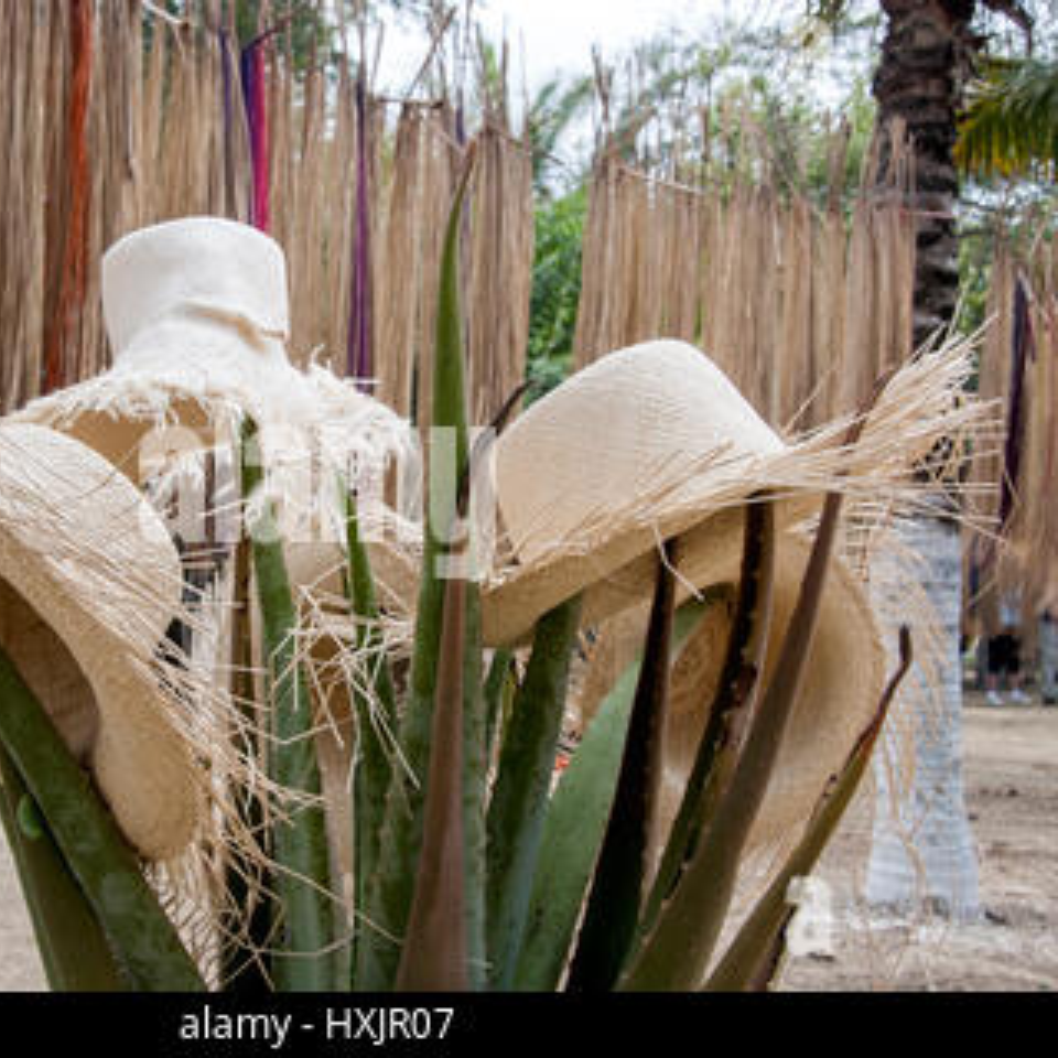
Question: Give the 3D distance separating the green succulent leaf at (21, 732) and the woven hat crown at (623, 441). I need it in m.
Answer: 0.446

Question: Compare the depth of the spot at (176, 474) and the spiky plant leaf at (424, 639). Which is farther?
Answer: spot at (176, 474)

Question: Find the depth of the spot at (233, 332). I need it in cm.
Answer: 186.5

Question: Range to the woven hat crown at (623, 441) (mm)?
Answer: 1417

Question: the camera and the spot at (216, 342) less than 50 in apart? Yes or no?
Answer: no

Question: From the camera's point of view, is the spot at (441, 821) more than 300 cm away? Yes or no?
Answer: no

